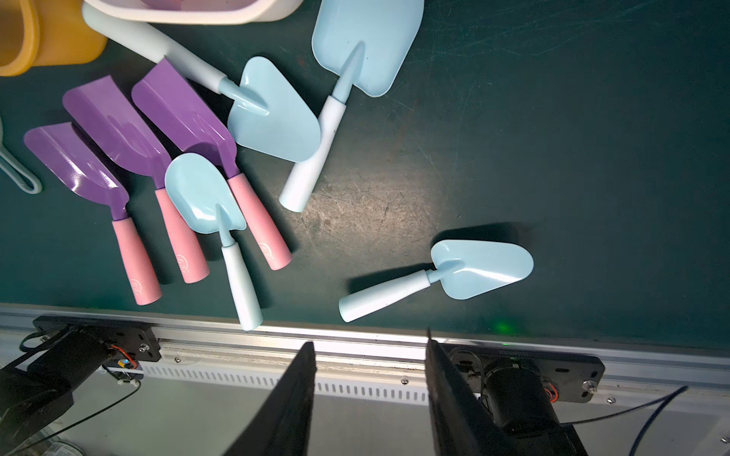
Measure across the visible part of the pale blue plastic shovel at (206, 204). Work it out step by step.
Physical span ≈ 16.2 cm
Endpoints: (179, 155), (255, 293)
Span in the image = √((255 - 179)² + (293 - 155)²) = 158 px
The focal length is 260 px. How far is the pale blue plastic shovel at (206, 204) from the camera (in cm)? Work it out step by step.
Distance from the camera = focal length × physical span / span in the image = 260 × 16.2 / 158 = 26.7 cm
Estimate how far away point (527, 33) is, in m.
0.190
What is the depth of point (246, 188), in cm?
25.5
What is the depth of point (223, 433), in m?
0.483
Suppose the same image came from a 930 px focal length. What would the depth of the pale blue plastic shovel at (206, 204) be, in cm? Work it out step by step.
Distance from the camera = focal length × physical span / span in the image = 930 × 16.2 / 158 = 95.4 cm
